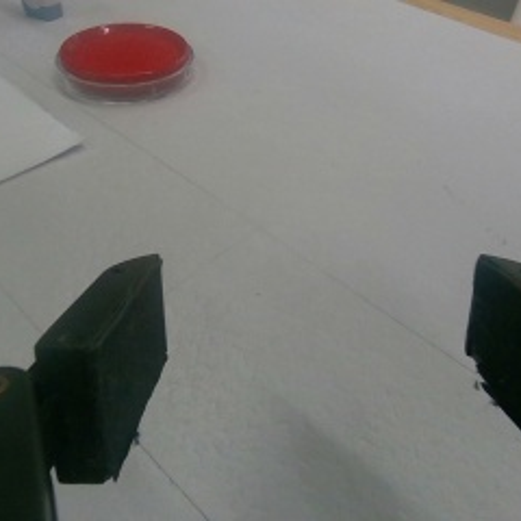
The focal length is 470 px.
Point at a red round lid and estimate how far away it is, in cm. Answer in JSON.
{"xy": [118, 53], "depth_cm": 27.9}
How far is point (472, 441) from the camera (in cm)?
14.4
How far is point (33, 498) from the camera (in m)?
0.047
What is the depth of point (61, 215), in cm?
20.1
